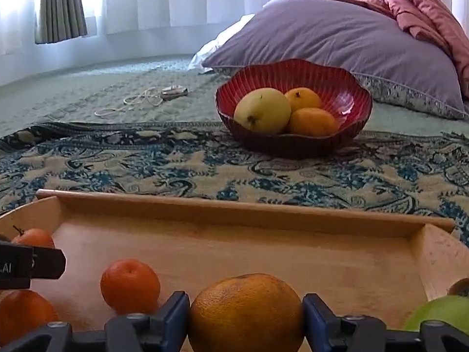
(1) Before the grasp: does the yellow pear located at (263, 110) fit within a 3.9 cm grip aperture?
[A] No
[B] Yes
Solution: A
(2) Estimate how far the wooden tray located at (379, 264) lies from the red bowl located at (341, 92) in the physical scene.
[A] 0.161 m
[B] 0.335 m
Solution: B
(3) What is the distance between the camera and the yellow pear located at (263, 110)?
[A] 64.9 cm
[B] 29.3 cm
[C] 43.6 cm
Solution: C
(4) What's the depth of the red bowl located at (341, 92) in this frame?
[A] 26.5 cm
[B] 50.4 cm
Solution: B
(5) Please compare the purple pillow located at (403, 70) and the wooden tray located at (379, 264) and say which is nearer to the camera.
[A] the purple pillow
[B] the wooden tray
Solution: B
